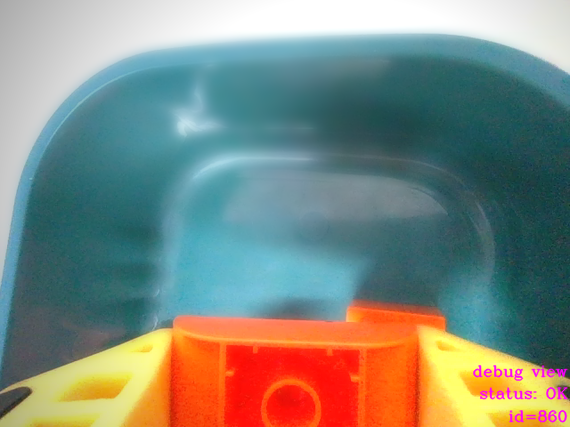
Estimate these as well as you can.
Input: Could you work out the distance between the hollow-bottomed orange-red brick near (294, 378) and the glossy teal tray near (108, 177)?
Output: Around 0.097 meters.
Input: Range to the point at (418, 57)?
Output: Roughly 0.076 meters from the viewpoint.
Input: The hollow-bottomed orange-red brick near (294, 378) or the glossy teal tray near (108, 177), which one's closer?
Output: The hollow-bottomed orange-red brick.
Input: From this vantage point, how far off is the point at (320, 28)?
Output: 0.154 meters or so.
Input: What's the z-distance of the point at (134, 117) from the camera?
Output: 0.116 meters from the camera.
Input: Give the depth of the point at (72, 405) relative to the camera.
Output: That's 0.058 meters.
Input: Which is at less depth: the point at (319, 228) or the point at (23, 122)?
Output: The point at (319, 228) sits closer.
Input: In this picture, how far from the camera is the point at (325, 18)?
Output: Roughly 0.154 meters.
